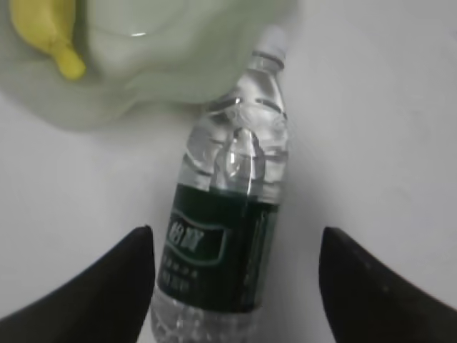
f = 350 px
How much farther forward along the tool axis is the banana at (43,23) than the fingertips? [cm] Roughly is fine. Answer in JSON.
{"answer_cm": 10}
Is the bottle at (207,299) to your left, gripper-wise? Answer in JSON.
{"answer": true}
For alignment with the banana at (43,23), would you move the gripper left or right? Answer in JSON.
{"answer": "left"}
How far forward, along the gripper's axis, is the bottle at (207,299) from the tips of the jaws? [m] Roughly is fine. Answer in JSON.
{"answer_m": 0.03}
